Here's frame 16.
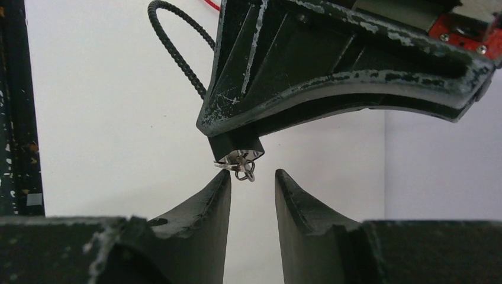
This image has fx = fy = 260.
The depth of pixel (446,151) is 57.0cm.
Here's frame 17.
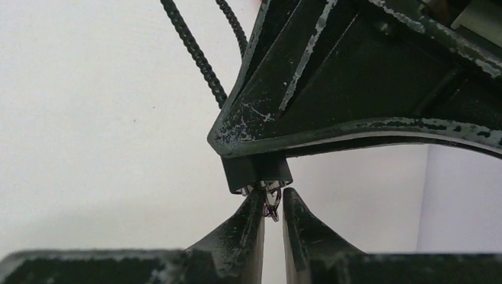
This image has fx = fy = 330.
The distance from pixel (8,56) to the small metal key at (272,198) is 25.1cm.
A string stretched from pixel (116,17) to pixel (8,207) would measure 18.4cm.
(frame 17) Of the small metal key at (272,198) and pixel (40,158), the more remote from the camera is pixel (40,158).
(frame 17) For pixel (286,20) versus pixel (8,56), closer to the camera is pixel (286,20).
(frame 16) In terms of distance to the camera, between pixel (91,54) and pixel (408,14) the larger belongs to pixel (91,54).
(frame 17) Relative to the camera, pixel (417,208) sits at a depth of 66.1cm.
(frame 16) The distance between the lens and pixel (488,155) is 51.1cm.
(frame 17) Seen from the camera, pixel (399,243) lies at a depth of 63.4cm.
